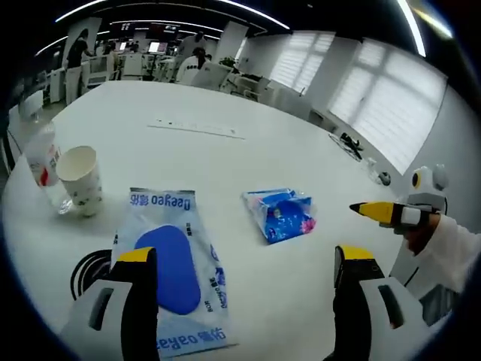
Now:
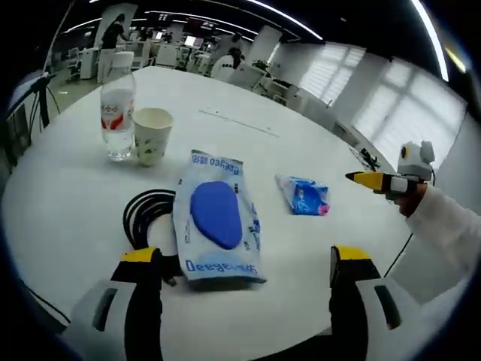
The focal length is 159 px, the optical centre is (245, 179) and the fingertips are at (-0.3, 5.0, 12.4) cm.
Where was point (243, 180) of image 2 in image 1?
[197, 216]
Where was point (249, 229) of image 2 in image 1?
[210, 281]
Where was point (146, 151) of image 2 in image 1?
[79, 203]
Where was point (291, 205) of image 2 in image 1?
[265, 233]
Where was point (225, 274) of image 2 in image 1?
[182, 351]
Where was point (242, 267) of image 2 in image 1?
[206, 334]
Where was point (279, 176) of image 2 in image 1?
[246, 195]
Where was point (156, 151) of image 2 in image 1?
[89, 200]
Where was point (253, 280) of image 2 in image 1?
[221, 347]
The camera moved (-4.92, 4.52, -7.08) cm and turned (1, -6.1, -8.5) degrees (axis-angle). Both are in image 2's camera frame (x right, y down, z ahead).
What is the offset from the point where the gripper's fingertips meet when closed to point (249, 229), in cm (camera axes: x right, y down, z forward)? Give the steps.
Match in image 1: (210, 281)
Lens distortion: too large to triangulate
Estimated depth ≈ 23.0 cm
Right of the camera ≈ 0.5 cm
Down from the camera ≈ 7.4 cm
Offset = (right, down, depth) − fingertips = (0.5, 7.4, 23.0) − (-0.3, 5.0, 12.4) = (0.8, 2.4, 10.6) cm
Would the fingertips close on that exact spot? no
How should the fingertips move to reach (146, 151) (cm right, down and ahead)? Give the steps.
Match in image 1: (79, 203)
Lens distortion: too large to triangulate
Estimated depth ≈ 21.0 cm
Right of the camera ≈ -15.3 cm
Down from the camera ≈ -4.3 cm
Offset = (right, down, depth) − fingertips = (-15.3, -4.3, 21.0) − (-0.3, 5.0, 12.4) = (-15.0, -9.3, 8.6) cm
Would the fingertips close on that exact spot? no
